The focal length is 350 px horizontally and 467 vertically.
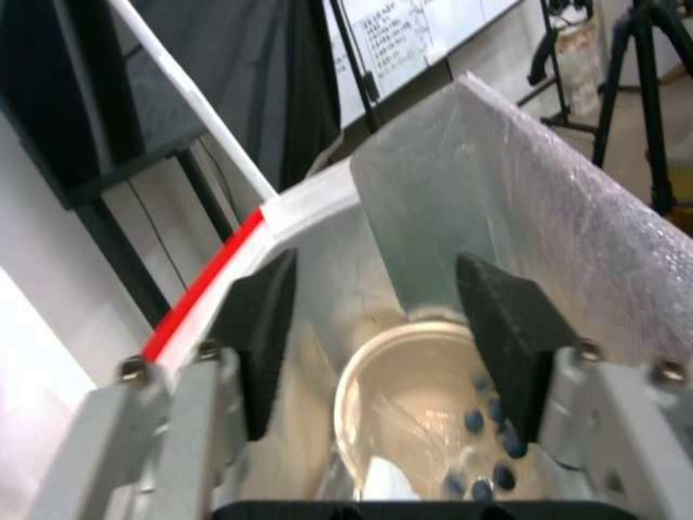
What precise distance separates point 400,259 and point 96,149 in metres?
0.668

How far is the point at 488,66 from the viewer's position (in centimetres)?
248.2

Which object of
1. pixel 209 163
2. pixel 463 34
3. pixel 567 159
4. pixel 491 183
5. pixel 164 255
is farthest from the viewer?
pixel 463 34

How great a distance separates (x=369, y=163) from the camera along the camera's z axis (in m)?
0.298

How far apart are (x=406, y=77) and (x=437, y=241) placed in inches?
81.34

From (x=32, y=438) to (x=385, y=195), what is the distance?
84.6 cm

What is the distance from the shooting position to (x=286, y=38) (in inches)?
32.09

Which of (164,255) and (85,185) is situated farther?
(164,255)

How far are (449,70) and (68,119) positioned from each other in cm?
227.5

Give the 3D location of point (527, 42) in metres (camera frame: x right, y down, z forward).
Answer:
(1.284, -1.168, 2.452)

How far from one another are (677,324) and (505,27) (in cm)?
282.2

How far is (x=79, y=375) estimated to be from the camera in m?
0.705

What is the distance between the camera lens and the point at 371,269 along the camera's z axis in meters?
0.333

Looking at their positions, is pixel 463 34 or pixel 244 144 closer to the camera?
pixel 244 144

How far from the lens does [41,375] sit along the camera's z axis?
70.1 cm

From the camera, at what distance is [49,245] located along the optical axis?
722 millimetres

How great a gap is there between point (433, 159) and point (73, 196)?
2.239ft

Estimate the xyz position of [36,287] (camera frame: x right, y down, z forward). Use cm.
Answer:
(-59.8, 3.5, 67.2)

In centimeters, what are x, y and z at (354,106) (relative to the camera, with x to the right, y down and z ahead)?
(5.0, -73.7, 220.0)

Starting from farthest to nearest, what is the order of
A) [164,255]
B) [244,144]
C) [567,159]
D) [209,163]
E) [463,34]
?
[463,34]
[209,163]
[164,255]
[244,144]
[567,159]

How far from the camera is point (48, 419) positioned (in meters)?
0.689

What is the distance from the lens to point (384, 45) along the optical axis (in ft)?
6.843

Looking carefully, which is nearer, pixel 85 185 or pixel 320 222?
pixel 320 222
